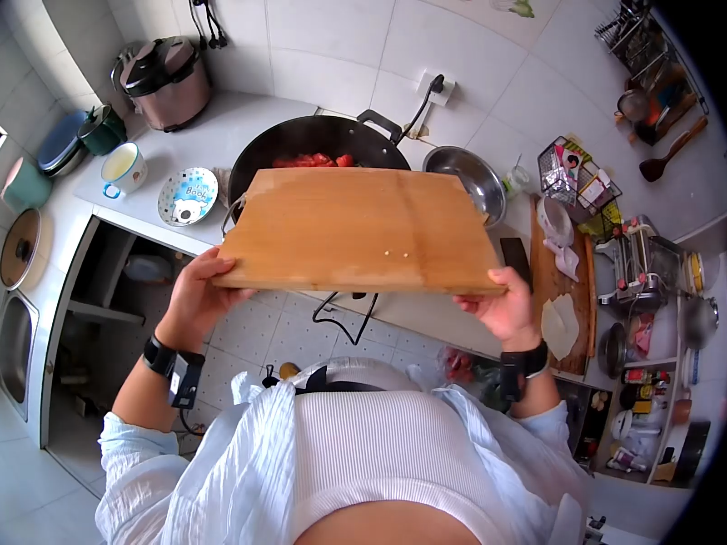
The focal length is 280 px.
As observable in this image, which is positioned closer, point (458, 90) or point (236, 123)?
point (458, 90)

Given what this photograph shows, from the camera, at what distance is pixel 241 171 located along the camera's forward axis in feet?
1.467

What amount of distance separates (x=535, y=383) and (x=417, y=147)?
766mm

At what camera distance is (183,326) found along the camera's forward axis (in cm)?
25.6

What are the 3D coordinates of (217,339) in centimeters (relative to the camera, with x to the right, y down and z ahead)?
(-69.5, 32.2, 118.0)

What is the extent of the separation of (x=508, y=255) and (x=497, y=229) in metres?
0.085

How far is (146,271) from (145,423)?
3.747 ft

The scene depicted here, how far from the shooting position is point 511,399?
29.8 centimetres

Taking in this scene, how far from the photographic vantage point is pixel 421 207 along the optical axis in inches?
15.23

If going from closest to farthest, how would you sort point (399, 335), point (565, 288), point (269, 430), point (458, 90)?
point (269, 430), point (458, 90), point (565, 288), point (399, 335)

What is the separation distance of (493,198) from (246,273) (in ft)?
2.362

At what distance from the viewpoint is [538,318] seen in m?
0.719

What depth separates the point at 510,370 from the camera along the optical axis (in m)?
0.290

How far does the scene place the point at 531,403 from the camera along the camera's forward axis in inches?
11.79

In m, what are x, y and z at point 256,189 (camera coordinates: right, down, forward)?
(-0.165, -0.133, 0.403)

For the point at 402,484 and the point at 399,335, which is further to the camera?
the point at 399,335

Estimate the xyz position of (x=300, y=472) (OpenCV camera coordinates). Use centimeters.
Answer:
(-4.3, 15.6, 17.2)

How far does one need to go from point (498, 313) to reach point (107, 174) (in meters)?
1.030

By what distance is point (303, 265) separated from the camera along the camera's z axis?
0.998 ft

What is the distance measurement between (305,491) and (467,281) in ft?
0.885

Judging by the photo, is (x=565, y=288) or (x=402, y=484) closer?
(x=402, y=484)

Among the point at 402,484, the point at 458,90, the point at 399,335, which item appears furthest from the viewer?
the point at 399,335

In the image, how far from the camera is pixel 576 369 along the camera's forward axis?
0.685 metres
